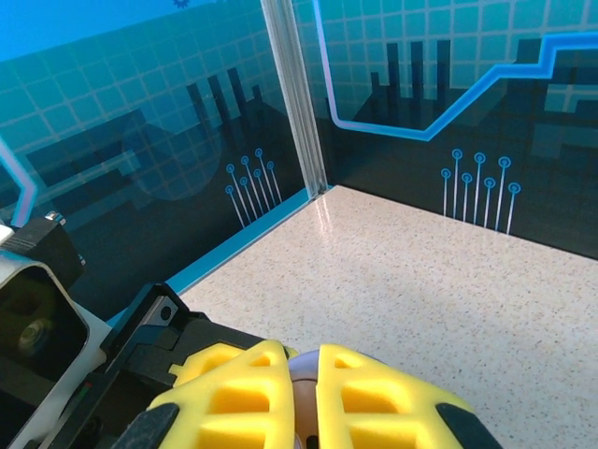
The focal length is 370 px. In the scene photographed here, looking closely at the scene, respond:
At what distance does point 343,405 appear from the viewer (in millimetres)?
63

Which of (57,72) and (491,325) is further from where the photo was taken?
(57,72)

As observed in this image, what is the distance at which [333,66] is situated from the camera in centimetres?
68.4

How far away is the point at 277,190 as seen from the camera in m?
0.834

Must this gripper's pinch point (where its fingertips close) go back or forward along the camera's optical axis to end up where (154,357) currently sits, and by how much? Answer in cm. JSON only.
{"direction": "forward", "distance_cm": 3.1}

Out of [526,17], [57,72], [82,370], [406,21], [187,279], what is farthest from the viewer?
[187,279]

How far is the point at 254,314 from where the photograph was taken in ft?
1.869

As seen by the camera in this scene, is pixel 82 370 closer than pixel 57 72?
Yes

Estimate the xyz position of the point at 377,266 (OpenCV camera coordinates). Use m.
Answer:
(0.127, 0.062, 0.599)

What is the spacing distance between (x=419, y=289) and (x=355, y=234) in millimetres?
178

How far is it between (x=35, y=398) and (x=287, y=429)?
81 millimetres

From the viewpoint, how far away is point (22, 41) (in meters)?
0.467

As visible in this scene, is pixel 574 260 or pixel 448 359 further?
pixel 574 260

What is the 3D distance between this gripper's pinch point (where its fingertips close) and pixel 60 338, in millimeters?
68

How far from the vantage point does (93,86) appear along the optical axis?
1.748 ft

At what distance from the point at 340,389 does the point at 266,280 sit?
0.569 metres

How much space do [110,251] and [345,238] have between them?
1.345 ft

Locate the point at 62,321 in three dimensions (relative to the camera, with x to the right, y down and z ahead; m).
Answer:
(-0.065, 0.025, 0.099)

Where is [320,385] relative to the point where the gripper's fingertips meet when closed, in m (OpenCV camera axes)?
(0.003, -0.005, -0.024)

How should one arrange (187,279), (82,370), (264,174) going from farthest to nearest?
(264,174) → (187,279) → (82,370)

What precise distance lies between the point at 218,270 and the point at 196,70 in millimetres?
355

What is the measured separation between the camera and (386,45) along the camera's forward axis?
0.583 meters

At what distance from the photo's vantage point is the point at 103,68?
535 millimetres

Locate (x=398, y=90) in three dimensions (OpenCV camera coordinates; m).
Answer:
(0.164, -0.231, 0.610)

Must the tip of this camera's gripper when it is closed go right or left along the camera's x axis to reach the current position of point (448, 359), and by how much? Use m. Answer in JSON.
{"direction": "right", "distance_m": 0.177}

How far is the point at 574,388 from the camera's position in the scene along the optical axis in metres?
0.383

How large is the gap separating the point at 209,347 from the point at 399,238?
0.557 meters
